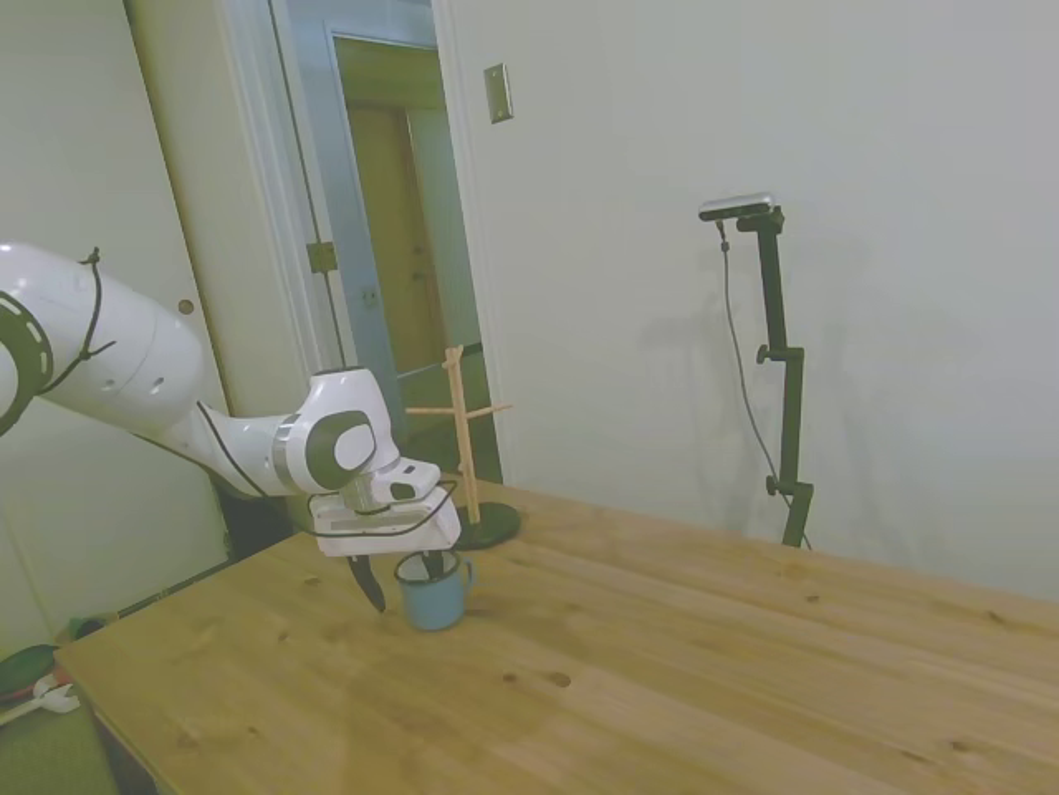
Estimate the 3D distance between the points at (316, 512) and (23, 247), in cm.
48.7
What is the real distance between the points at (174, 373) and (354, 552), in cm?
41.1
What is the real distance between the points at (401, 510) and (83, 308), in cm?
44.2
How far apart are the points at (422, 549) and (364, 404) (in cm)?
20.6
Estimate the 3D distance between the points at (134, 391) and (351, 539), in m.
0.408
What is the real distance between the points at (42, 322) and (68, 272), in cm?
4.6
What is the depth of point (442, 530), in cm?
82.7
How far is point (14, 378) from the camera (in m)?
0.393
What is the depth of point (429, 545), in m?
0.843
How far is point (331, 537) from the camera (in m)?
0.877
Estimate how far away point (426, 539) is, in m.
0.841
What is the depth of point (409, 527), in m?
0.842
